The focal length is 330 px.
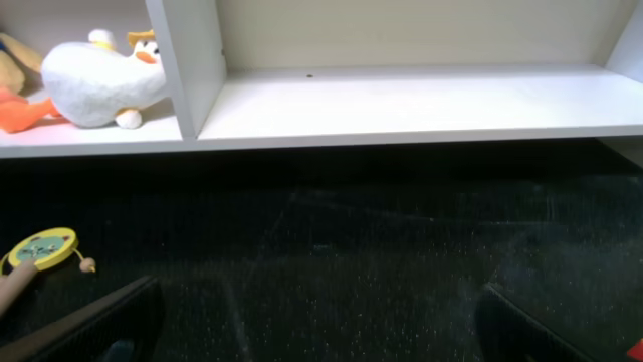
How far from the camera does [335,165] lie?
1.395 ft

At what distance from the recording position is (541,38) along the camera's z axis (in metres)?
0.442

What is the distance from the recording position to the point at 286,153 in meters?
0.449

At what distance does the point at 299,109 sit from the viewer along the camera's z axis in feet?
1.128

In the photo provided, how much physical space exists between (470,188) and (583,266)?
0.426ft

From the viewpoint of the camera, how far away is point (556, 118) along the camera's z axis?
324 mm

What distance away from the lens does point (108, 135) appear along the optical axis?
0.987 feet

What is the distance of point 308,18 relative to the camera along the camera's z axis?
0.412 meters

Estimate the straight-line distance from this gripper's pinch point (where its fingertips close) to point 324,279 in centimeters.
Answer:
19.1

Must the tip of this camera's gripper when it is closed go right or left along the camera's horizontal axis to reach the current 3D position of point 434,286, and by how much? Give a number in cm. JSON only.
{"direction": "right", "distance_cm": 9.6}

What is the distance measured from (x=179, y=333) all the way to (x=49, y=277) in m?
0.141

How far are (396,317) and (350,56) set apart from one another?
1.092 feet

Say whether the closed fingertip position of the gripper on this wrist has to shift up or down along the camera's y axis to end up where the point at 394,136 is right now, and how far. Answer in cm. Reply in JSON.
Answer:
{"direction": "up", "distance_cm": 7.5}

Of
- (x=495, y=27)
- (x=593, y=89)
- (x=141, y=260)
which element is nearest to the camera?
(x=141, y=260)

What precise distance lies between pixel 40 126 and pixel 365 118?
31.5cm

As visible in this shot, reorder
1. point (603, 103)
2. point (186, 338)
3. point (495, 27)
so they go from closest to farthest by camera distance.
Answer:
1. point (186, 338)
2. point (603, 103)
3. point (495, 27)

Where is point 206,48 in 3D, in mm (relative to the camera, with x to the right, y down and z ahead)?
(-118, -141, 341)

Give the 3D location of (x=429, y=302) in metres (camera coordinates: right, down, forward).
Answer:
(0.088, 0.095, 0.264)

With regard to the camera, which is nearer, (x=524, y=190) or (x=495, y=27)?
(x=524, y=190)

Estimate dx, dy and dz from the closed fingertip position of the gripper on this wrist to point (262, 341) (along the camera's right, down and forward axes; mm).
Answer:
(-42, 84, 140)

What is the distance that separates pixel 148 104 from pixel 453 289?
1.056 feet

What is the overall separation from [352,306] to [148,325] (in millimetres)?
197

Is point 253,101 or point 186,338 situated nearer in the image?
point 186,338

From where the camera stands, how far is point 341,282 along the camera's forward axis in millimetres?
281

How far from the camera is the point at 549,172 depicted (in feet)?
1.343

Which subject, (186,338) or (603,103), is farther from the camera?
(603,103)

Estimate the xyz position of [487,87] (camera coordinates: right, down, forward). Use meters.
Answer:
(0.201, -0.115, 0.391)
